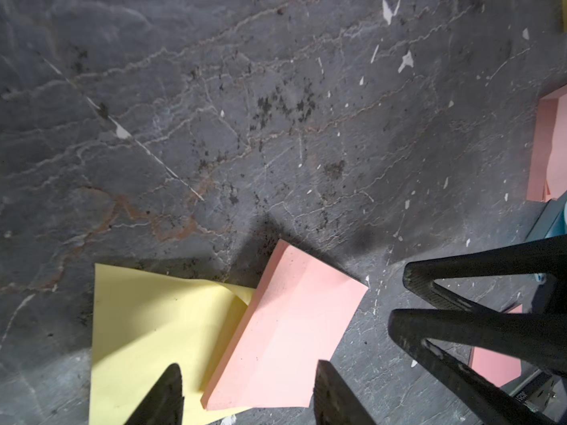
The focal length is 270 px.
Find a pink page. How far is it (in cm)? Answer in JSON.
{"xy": [307, 298], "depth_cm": 12.7}
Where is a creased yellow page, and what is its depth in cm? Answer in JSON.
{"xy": [163, 320], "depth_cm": 10.8}
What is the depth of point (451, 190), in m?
0.175
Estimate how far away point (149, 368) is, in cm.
11.0
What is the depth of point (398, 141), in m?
0.143
